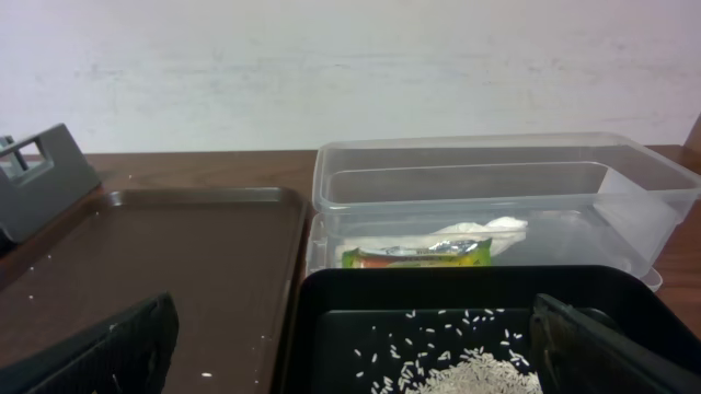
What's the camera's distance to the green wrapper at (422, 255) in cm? 30.7
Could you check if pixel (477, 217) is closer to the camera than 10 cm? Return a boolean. false
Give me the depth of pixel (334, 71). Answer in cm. 55.7
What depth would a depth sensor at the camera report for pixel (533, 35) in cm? 52.1
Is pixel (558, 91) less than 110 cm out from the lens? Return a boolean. true
